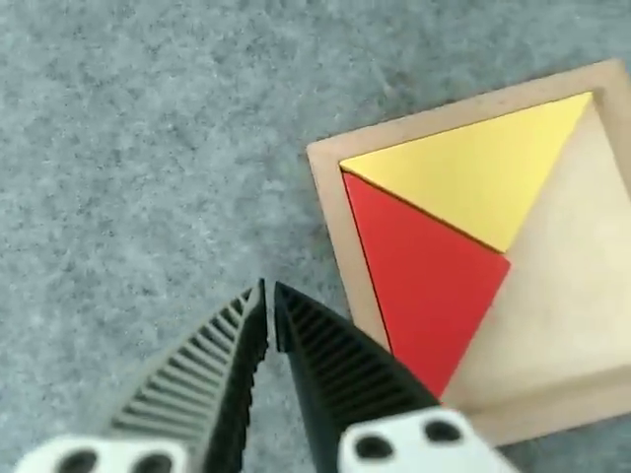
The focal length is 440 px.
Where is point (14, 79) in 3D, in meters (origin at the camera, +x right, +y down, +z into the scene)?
(-0.124, -0.066, 0.185)

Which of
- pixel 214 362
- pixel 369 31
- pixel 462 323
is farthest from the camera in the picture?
pixel 369 31

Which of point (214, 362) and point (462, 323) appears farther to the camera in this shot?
point (462, 323)

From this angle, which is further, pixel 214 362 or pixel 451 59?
pixel 451 59

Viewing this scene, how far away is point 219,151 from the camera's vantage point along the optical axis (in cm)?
17.6

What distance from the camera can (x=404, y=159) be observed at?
16.7 centimetres

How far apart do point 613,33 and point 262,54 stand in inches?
5.48

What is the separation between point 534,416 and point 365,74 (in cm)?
14.0

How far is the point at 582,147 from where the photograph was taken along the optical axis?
16.6 cm

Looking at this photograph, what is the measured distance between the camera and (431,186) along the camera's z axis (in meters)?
0.17

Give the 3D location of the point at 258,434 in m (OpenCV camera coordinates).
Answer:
(-0.020, 0.071, 0.162)

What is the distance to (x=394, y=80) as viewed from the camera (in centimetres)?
17.7

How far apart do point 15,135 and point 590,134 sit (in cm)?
22.5

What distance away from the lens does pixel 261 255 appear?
17.0 cm

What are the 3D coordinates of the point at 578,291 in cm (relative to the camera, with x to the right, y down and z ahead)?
(9.6, 2.0, 16.3)

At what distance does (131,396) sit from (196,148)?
0.373 ft

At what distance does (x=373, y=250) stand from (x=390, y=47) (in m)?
0.08

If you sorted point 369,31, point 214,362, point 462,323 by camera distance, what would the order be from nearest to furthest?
point 214,362 < point 462,323 < point 369,31

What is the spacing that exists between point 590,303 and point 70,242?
0.20m

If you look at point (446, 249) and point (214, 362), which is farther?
point (446, 249)

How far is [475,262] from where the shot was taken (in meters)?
0.16

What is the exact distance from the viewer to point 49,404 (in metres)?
0.17

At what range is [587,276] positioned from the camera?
0.16 metres
